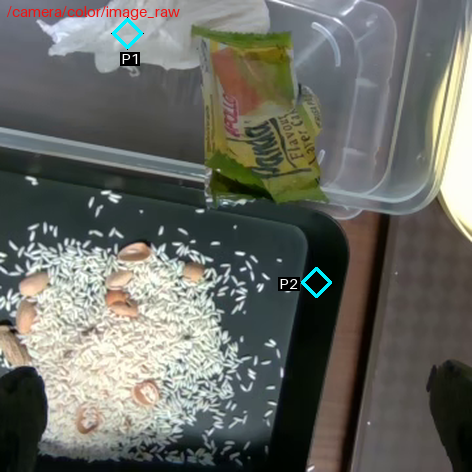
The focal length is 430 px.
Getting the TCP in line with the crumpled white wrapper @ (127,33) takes five centimetres to the left and seven centimetres up.
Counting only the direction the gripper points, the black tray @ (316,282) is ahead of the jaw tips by sixteen centimetres.
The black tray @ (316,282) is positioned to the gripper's right.
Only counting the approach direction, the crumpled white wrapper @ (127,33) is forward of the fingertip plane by sixteen centimetres.
